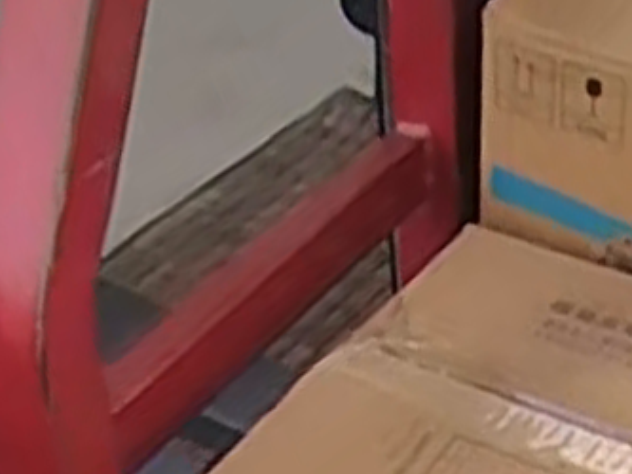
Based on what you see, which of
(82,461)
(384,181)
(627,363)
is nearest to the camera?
(82,461)

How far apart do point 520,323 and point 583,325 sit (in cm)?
3.0

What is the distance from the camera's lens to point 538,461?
1.962 ft

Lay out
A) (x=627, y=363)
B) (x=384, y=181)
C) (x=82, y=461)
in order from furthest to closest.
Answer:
(x=384, y=181)
(x=627, y=363)
(x=82, y=461)

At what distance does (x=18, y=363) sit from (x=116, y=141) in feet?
0.304

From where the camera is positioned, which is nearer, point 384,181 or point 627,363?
point 627,363

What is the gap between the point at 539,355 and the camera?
0.664 m

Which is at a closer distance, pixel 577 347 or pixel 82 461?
pixel 82 461

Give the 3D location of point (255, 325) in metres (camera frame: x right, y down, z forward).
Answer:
(-0.027, 0.040, 0.668)

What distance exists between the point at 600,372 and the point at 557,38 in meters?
0.156

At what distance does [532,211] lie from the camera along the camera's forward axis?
73.4cm

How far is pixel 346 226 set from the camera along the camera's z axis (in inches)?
28.84

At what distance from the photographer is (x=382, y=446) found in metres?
0.601

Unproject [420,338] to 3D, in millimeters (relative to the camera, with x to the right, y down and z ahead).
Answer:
(48, 47, 667)

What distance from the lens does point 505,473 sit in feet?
1.944

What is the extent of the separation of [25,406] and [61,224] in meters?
0.086

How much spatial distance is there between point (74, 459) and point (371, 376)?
0.140m

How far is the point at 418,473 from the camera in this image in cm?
59.2

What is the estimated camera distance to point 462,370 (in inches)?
25.38

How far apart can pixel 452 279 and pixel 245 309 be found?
0.362 feet

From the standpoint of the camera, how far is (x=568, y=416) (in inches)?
24.45

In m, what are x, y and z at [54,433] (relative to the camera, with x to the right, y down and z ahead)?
(-0.096, 0.073, 0.554)
